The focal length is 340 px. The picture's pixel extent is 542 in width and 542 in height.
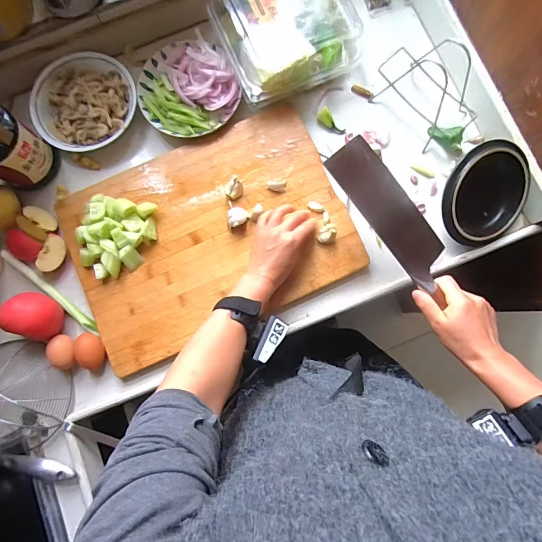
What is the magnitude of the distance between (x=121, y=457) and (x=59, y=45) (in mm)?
635

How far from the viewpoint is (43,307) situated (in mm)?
503

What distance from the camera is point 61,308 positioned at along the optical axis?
20.76 inches

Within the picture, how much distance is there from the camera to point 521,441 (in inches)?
14.47

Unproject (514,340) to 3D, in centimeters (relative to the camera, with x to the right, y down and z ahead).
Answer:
(93.7, 26.9, 129.2)

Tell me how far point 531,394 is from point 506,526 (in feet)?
0.82

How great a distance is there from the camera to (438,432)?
0.24m

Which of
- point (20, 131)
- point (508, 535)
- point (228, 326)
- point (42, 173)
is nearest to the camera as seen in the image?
point (508, 535)

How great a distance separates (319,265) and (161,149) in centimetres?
35.6

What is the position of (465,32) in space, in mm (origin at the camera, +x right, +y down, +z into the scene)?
(314, -384, 541)

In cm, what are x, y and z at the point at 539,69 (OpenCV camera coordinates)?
(36.4, -27.3, 45.5)

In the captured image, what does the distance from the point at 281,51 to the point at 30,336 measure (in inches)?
22.44

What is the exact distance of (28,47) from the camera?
53.0 cm

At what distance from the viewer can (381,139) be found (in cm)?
57.0

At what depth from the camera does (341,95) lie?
588 mm

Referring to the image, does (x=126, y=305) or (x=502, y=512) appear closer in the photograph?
(x=502, y=512)

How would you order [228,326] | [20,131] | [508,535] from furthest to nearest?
[20,131] → [228,326] → [508,535]

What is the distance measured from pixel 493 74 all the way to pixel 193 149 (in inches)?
19.27

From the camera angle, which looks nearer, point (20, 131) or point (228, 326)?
point (228, 326)

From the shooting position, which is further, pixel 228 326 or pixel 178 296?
pixel 178 296

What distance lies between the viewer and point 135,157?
600mm

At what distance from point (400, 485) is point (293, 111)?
55.0cm

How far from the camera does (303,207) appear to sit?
1.802ft
